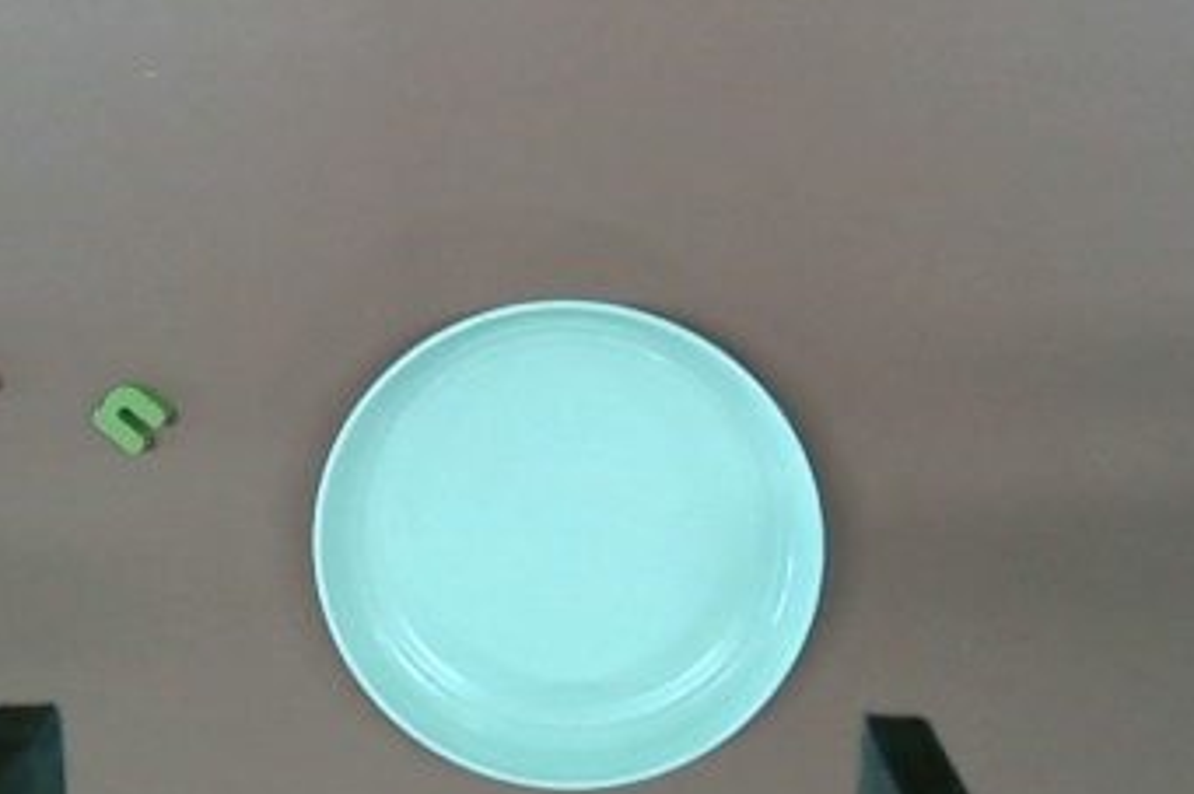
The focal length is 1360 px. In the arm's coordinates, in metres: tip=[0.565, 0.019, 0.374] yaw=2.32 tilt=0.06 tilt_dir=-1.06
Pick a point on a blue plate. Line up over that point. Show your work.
Blue plate: at (572, 526)
Going straight down, the gripper lands at: (575, 312)
Error right in the picture ≈ -0.002 m
Error up in the picture ≈ -0.089 m
Picture right, in the arm's axes = (cos(yaw), sin(yaw)) = (cos(2.32), sin(2.32)) = (-0.681, 0.732)
Picture up, in the arm's axes = (-sin(yaw), cos(yaw)) = (-0.732, -0.681)
Move = error right * picture right + error up * picture up = -0.002 * (-0.681, 0.732) + (-0.089) * (-0.732, -0.681) = (0.067, 0.059) m
New position = tip + move = (0.565, 0.019) + (0.067, 0.059) = (0.632, 0.078) m
Length of the move = sqrt(0.067^2 + 0.059^2) = 0.089 m
Lined up already (within 0.02 m)? 0.089 >= 0.02, so no
